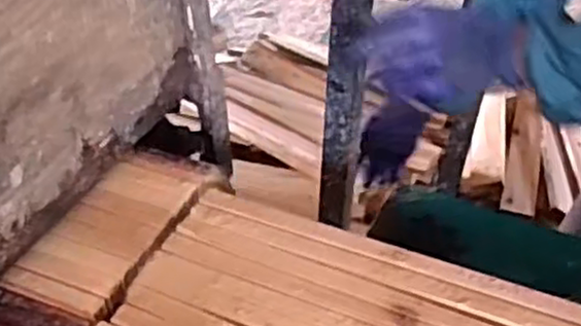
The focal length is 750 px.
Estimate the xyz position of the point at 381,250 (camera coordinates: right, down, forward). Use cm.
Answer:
(8.1, 7.8, 65.0)

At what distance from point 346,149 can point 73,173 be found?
1.197 feet

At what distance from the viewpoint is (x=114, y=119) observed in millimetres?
680

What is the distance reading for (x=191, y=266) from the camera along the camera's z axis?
0.628 metres

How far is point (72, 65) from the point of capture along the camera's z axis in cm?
60.9

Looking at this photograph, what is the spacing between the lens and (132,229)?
2.158 ft

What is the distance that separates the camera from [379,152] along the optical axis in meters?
1.106

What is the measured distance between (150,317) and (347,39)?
0.377 meters

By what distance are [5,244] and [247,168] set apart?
676 mm

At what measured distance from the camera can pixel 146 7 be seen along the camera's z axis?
0.683 m

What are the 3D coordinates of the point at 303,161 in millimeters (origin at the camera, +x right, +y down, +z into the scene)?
(23, 1, 1256)

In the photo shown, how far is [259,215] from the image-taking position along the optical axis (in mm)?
675

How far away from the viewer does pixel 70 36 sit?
0.597m

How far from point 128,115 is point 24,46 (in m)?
0.153

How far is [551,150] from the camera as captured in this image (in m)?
1.647

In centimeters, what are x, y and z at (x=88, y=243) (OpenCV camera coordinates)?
(-16.8, 6.9, 64.1)

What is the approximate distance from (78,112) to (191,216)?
12.7 centimetres

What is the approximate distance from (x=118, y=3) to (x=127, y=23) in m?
0.022
